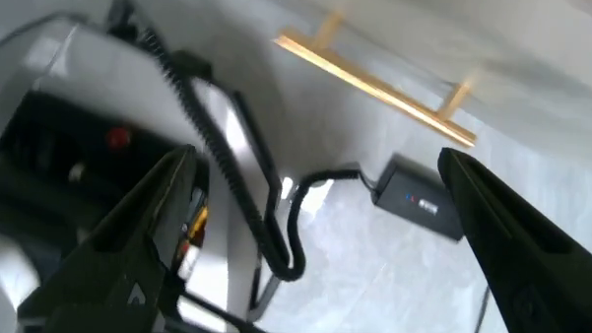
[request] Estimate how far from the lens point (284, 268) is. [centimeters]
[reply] roughly 58.9cm
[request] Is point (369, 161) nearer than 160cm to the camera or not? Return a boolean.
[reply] true
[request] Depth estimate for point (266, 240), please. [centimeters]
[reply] roughly 55.9cm
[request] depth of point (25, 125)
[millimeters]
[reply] roughly 529mm
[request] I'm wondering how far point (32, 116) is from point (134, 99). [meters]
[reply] roughly 0.189m
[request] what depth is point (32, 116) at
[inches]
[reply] roughly 20.6in
